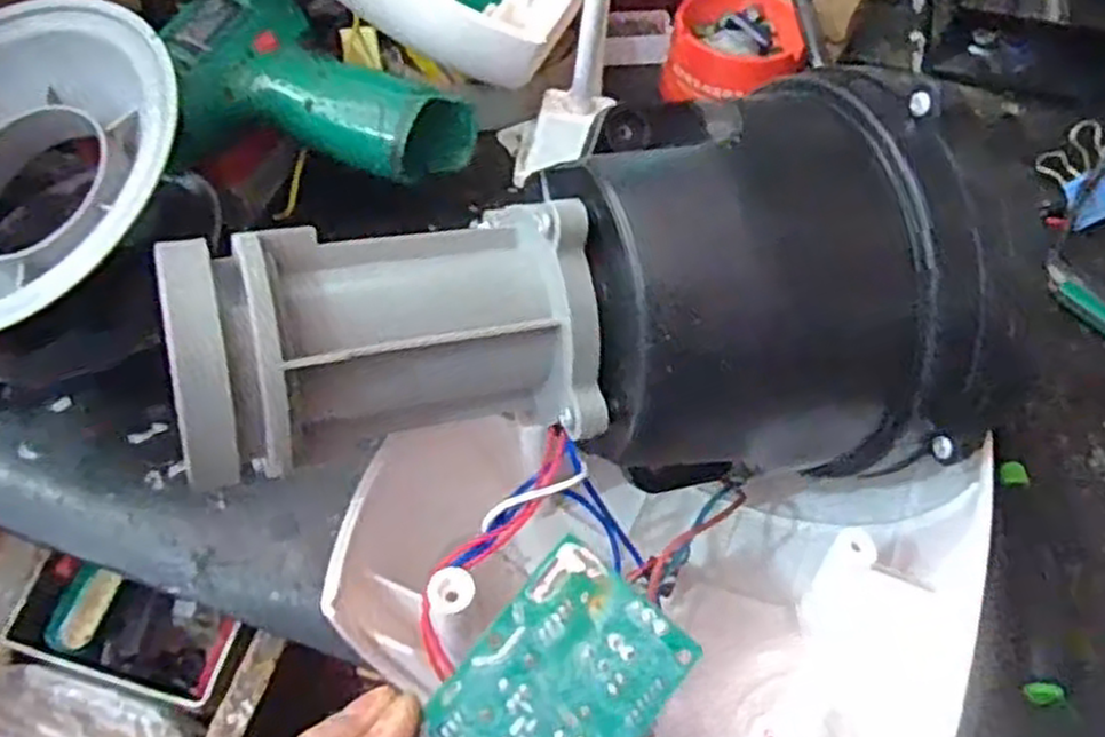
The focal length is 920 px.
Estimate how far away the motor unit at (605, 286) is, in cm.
28.3
